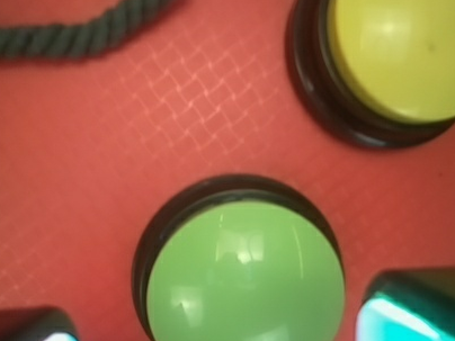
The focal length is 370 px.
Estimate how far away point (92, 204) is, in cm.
15.6
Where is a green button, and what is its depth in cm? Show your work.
Location: (246, 292)
Opposite edges: (146, 297), (344, 297)
Size in pixels = 344 - 146 = 198 px
Physical size: about 7.0 cm
Depth = focal length * physical size / size in pixels = 370 * 7.0 / 198 = 13.1 cm
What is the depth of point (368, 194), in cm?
16.6
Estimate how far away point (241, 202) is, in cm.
12.8
